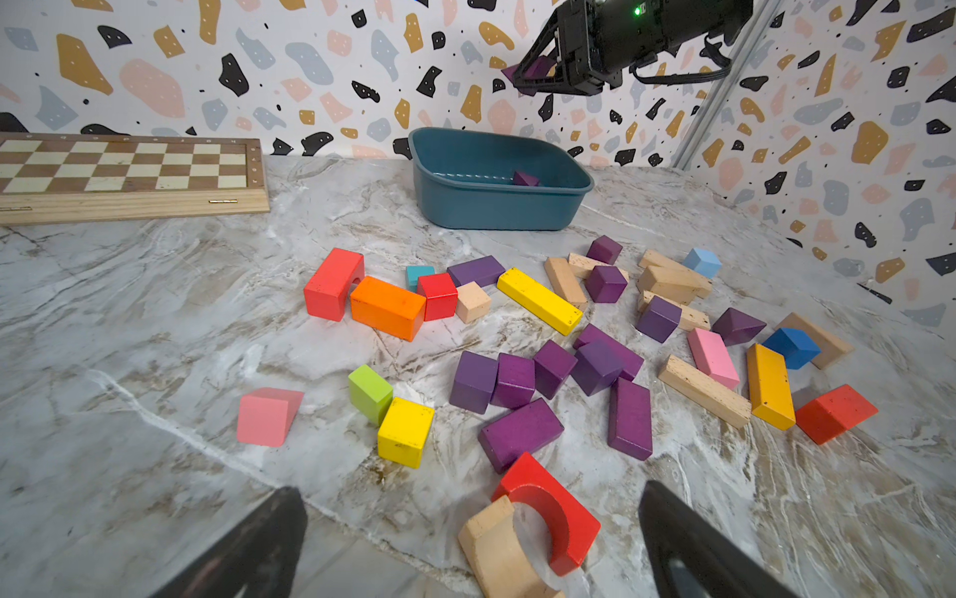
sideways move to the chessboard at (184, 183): 0.287 meters left
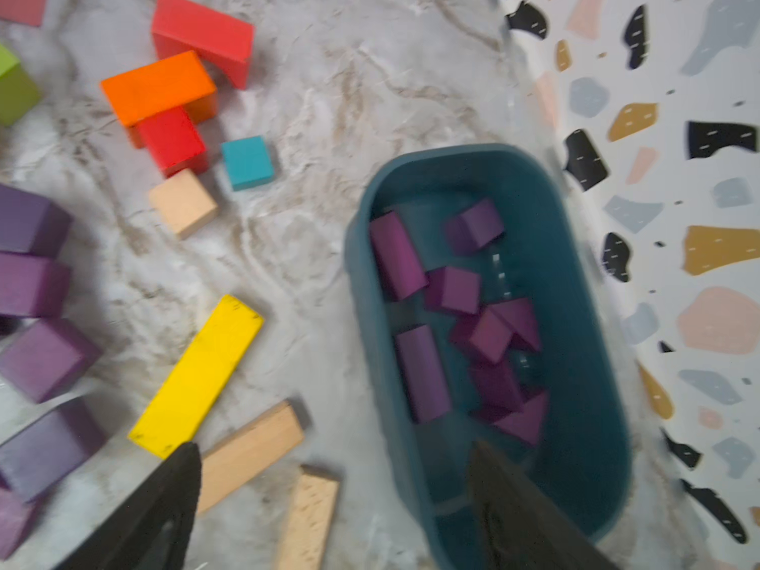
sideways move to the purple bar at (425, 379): 0.062 meters right
